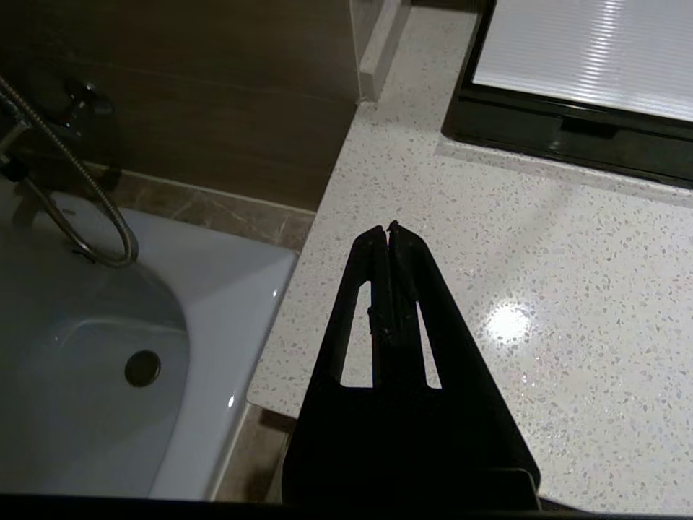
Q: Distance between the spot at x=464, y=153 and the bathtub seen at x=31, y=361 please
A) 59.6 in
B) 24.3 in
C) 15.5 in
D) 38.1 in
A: D)
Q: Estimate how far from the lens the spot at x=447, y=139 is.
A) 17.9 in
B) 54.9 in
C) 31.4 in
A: A)
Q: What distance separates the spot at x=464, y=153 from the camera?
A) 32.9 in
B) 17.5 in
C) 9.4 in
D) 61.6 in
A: B)
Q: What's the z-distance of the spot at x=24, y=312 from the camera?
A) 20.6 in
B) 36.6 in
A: B)
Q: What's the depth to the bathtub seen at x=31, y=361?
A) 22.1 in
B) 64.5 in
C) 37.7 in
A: C)
